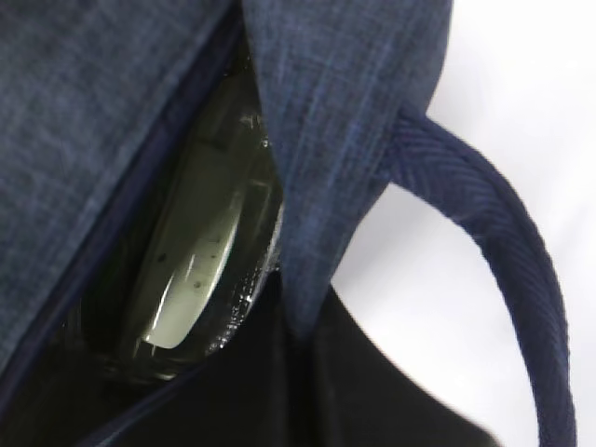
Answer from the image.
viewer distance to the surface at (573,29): 28.7 cm
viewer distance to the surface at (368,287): 30.9 cm
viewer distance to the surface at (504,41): 29.3 cm
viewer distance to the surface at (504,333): 30.2 cm
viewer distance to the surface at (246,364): 7.7 cm
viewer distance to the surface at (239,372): 7.5 cm
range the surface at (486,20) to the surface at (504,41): 1.8 cm
